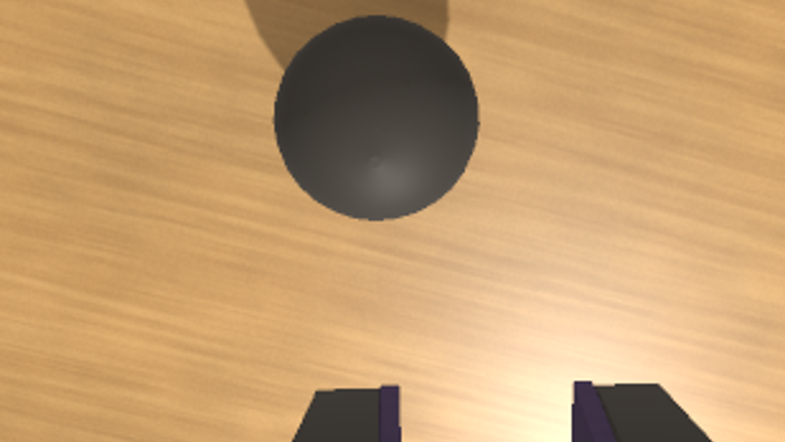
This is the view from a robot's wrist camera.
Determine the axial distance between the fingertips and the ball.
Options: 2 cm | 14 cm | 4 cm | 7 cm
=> 7 cm
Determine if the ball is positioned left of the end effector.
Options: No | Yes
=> Yes
